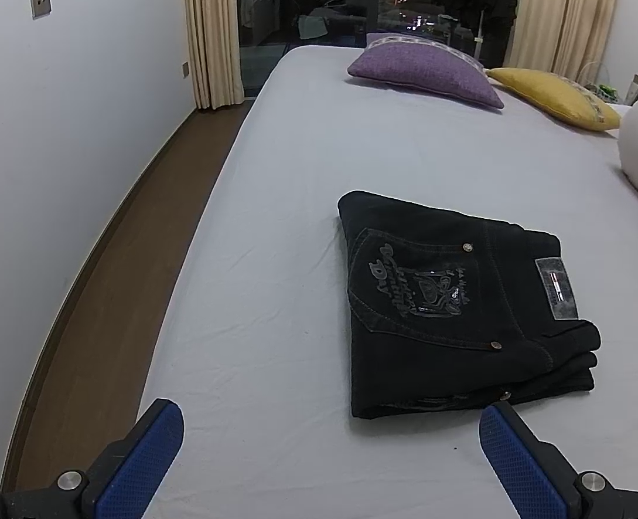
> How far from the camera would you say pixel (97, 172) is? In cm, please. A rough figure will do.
128
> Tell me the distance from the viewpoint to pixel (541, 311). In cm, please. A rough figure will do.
31
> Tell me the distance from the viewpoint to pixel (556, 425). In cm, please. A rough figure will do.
24
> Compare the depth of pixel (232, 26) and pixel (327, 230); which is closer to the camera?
pixel (327, 230)
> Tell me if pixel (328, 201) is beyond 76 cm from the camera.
no
